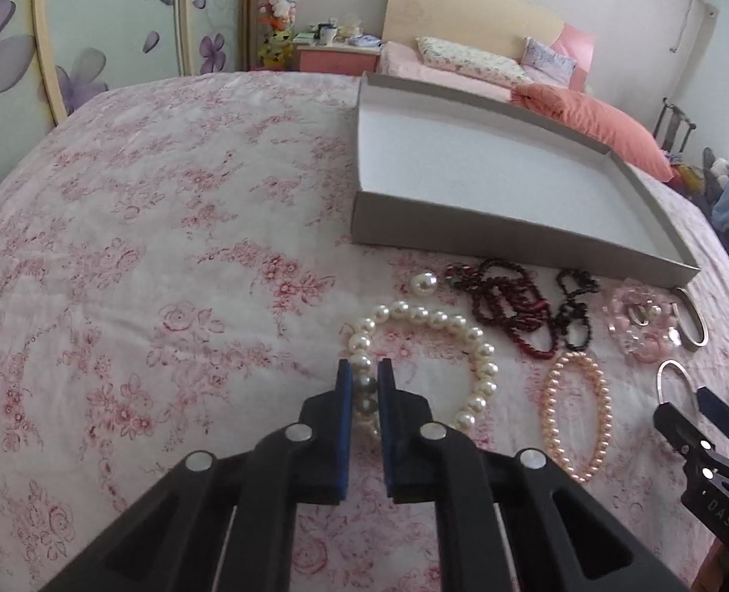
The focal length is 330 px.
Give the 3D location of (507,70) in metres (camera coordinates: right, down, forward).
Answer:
(0.801, -1.263, 1.365)

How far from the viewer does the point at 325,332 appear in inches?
5.52

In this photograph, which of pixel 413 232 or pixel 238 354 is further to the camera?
pixel 413 232

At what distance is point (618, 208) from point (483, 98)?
7.31 inches

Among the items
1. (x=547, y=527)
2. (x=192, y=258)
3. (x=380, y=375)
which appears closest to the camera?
(x=547, y=527)

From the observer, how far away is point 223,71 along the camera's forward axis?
1.394 m

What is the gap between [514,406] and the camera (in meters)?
0.131

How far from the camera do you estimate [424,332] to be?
0.485 ft

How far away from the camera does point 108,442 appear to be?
0.308ft

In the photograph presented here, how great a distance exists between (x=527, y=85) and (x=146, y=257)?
160.2 centimetres

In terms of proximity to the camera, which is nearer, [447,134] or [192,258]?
[192,258]

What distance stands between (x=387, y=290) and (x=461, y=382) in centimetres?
5.6

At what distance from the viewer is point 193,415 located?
11.0 centimetres

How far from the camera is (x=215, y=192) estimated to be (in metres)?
0.183

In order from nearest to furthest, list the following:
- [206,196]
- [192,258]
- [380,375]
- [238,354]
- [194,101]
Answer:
[380,375] < [238,354] < [192,258] < [206,196] < [194,101]

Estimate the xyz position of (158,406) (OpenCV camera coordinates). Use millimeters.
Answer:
(-84, 46, 109)

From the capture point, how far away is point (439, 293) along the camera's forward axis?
16.2 centimetres

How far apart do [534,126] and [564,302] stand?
24.5 cm

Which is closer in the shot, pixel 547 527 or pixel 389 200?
pixel 547 527

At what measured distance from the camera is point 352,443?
0.115m

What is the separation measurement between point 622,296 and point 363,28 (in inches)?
84.84

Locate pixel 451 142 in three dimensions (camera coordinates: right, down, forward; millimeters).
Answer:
(77, -135, 256)
